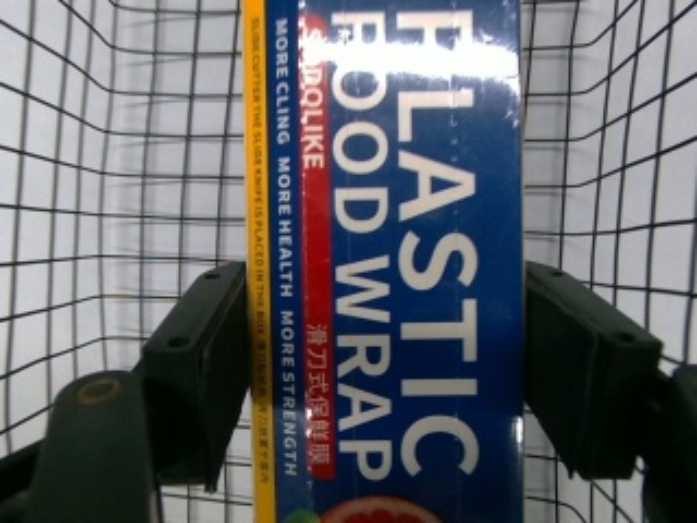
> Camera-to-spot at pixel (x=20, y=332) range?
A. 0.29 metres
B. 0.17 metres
B
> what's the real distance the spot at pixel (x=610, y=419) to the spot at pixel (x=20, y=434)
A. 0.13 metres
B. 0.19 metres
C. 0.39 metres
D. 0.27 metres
B
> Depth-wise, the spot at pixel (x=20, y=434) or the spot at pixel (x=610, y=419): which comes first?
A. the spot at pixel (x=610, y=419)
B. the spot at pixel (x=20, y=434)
A
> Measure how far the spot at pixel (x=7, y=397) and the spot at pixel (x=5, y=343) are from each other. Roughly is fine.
0.02 metres
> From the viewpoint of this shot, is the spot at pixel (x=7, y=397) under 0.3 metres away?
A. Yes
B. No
A
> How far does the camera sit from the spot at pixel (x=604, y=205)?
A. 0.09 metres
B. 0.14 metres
B
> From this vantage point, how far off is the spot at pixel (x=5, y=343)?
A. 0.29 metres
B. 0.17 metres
B
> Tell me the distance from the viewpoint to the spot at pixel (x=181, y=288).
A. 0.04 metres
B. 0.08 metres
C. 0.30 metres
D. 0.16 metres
D
